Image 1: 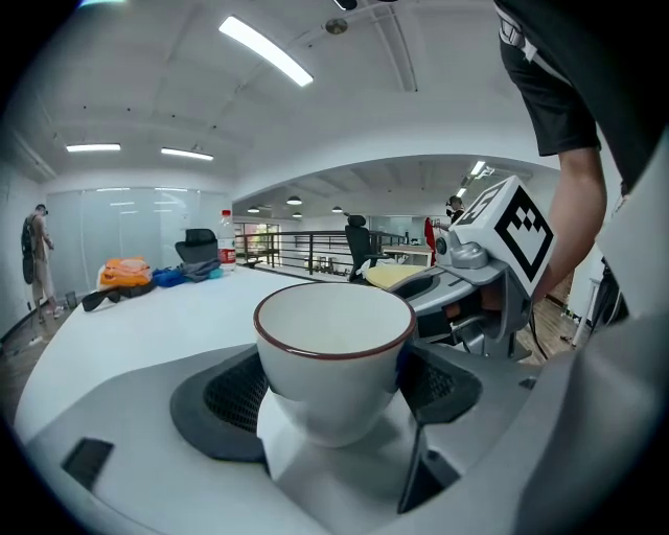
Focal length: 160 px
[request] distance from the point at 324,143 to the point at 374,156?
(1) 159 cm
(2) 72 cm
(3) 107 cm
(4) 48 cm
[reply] 3
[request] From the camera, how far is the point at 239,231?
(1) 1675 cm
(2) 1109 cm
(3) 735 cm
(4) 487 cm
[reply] 4
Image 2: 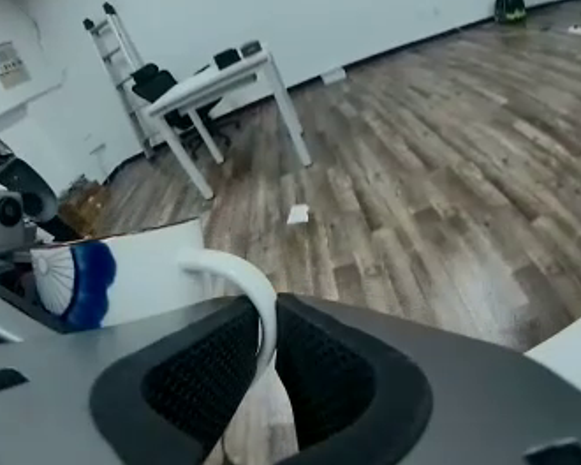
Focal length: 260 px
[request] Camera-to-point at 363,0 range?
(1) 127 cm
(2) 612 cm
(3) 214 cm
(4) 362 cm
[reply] 3
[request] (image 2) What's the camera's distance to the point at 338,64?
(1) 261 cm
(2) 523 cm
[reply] 1
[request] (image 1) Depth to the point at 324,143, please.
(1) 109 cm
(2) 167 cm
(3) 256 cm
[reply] 3
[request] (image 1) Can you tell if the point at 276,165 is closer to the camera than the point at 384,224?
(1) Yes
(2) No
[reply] 1
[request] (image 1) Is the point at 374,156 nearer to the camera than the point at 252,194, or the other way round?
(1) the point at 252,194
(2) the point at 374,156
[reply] 2
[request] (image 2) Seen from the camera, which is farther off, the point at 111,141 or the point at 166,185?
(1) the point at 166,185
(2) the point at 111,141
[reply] 2
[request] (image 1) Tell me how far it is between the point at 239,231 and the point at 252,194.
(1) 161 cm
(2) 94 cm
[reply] 1
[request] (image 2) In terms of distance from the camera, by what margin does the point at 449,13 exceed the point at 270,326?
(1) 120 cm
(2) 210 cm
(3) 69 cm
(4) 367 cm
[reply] 2
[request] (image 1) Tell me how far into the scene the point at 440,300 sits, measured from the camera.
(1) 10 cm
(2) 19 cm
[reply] 1
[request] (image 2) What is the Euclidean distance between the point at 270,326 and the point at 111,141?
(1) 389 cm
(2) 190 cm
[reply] 1
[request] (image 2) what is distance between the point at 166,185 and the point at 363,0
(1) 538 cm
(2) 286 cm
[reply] 2
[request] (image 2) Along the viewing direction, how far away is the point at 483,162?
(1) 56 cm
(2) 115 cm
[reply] 2
